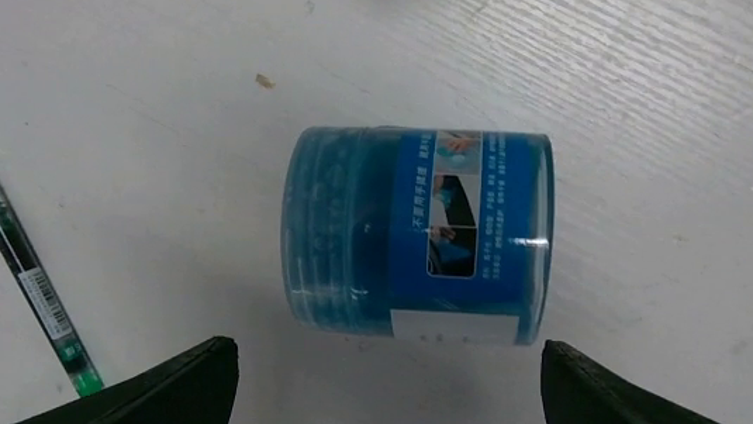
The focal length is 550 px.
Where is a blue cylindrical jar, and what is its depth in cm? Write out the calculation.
Position in the image: (417, 247)
Edge pixels: (282, 227), (553, 241)
Span in pixels = √((553 - 282)² + (241 - 227)²) = 271 px
True span ≈ 7.1 cm
Distance from the camera = focal length × true span / span in pixels = 550 × 7.1 / 271 = 14.4 cm
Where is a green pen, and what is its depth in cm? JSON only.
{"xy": [30, 285], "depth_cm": 22.3}
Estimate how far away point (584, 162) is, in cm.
19.2
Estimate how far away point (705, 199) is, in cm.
19.1
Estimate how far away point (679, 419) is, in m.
0.090
